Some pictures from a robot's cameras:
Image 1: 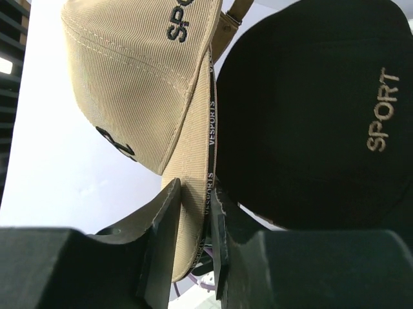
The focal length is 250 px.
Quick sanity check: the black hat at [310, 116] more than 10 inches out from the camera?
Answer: nope
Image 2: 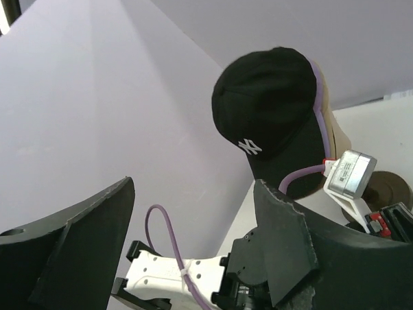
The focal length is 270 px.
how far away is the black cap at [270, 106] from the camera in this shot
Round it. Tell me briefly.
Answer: Close to 16 inches.
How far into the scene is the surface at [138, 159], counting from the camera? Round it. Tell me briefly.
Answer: Close to 36 inches.
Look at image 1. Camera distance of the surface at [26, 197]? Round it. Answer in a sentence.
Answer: I'd say 30 inches.
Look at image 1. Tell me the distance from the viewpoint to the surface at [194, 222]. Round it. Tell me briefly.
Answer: Looks like 6 inches.
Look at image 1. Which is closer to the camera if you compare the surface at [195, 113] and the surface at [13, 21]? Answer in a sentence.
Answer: It's the surface at [195, 113].
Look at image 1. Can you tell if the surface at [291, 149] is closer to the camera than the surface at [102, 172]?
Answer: yep
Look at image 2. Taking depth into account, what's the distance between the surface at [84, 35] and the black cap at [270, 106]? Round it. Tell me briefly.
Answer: Estimated: 29 inches.
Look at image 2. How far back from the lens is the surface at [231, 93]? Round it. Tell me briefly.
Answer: About 17 inches from the camera.
